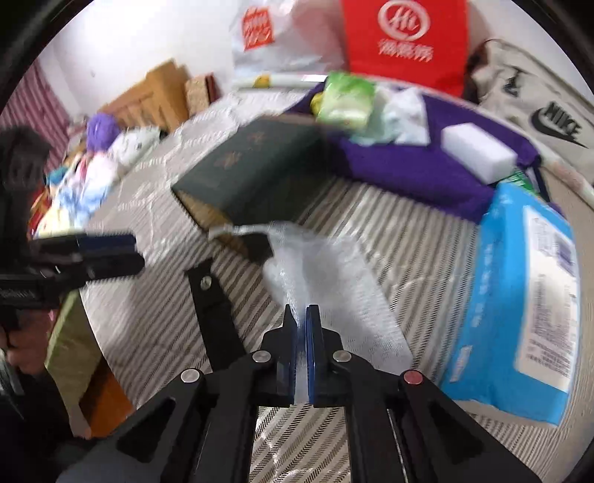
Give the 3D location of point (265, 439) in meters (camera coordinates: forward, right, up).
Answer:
(0.111, -0.024, -0.122)

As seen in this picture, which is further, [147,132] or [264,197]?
[147,132]

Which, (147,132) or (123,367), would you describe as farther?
(147,132)

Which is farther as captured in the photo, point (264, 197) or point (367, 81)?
point (367, 81)

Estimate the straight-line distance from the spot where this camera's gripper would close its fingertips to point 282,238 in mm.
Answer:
53

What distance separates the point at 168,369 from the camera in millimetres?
143

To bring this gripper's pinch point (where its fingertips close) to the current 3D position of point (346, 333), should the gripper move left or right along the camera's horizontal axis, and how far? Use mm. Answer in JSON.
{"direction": "right", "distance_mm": 27}

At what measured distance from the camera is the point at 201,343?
0.15 m

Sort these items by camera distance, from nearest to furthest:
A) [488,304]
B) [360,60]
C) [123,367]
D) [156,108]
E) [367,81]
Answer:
[488,304]
[123,367]
[367,81]
[360,60]
[156,108]

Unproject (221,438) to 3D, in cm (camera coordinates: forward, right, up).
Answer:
(4.0, -2.0, -4.7)

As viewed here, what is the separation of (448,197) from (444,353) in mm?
127

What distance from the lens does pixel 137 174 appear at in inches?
12.42

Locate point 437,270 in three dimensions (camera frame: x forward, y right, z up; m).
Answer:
(0.154, 0.104, -0.013)

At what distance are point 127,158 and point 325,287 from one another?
120.1 cm

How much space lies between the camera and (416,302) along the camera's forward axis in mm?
145

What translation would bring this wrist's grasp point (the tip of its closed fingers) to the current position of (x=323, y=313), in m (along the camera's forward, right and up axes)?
(0.016, 0.013, -0.003)

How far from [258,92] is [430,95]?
1.132 feet

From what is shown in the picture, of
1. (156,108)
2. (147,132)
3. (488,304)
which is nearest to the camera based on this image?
(488,304)

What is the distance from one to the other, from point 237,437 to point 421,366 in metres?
0.13

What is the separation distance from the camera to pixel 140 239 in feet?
0.73

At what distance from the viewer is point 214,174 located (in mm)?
149

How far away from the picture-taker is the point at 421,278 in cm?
15.3

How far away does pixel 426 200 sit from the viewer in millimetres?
181

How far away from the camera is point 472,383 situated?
71 millimetres

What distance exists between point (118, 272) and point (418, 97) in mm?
357

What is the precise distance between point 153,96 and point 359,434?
1.18 metres

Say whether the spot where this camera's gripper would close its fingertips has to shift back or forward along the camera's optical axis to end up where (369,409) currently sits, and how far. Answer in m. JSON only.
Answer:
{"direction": "back", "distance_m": 0.078}
